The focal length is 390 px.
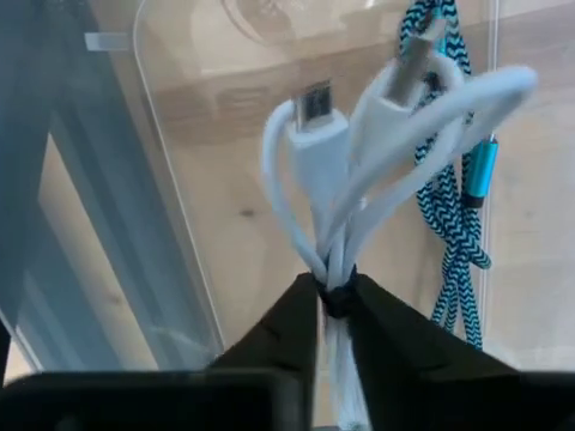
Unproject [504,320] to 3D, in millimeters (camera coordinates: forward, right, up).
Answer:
(173, 99, -48)

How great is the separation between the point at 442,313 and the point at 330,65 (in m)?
0.109

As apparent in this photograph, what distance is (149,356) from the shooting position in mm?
209

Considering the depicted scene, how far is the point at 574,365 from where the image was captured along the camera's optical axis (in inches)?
7.07

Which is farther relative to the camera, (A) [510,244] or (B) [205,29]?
(A) [510,244]

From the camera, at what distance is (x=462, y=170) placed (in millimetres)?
132

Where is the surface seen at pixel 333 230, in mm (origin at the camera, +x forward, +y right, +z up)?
(95, 11, -4)

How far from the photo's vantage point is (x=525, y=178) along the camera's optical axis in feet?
0.474

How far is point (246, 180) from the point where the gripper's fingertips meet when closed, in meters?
0.065

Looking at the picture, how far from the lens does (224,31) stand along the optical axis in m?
0.134

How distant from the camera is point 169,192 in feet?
0.535

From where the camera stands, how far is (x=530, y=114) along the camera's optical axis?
135 millimetres

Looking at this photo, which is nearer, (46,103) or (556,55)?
(556,55)

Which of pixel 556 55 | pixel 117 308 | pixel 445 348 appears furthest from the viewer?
pixel 117 308

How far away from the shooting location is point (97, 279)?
7.47 inches

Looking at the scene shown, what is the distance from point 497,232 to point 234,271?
112 mm

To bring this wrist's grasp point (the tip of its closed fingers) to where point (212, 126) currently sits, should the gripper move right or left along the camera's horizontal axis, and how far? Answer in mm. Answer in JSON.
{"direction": "left", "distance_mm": 40}

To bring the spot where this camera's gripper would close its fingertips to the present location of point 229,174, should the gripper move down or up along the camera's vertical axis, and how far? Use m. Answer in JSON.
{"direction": "up", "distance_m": 0.037}

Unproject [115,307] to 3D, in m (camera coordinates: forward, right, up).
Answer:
(0.196, -0.087, -0.046)

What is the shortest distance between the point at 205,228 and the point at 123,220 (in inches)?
1.49

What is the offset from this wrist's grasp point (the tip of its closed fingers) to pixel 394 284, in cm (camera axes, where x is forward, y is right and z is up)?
(6.1, 3.5, -1.0)

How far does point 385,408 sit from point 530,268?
0.120 metres

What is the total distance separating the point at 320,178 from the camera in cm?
9.0

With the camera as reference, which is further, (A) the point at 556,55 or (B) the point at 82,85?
(B) the point at 82,85

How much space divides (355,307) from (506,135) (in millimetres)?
93

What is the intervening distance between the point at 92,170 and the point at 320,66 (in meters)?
0.103

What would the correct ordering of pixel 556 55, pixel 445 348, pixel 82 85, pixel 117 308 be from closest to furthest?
pixel 445 348, pixel 556 55, pixel 82 85, pixel 117 308
